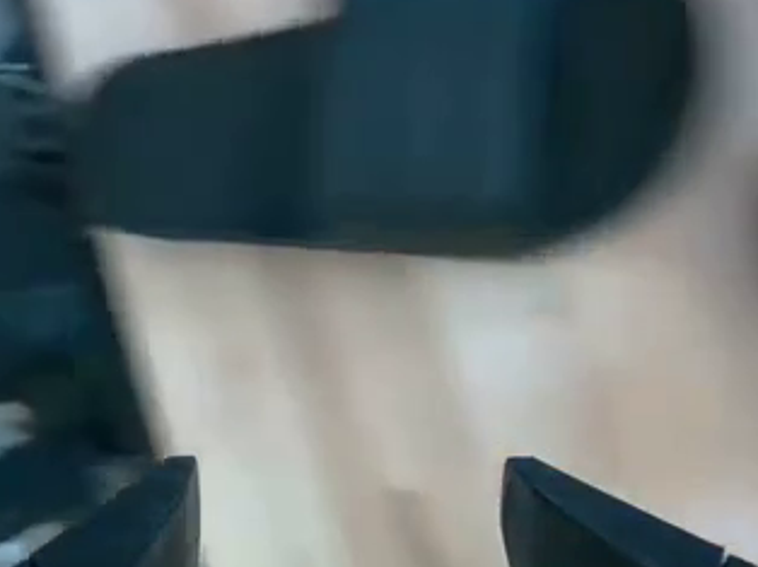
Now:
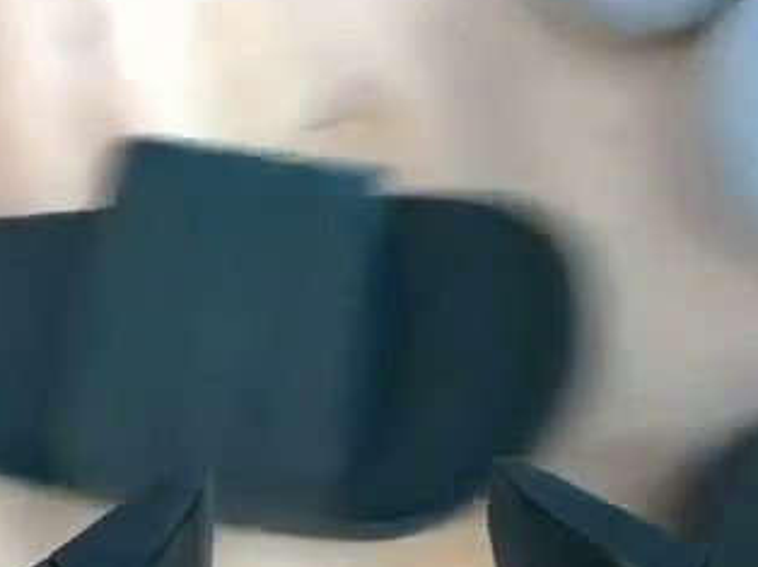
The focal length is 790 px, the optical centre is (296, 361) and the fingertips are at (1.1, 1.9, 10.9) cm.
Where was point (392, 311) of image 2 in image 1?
[558, 66]
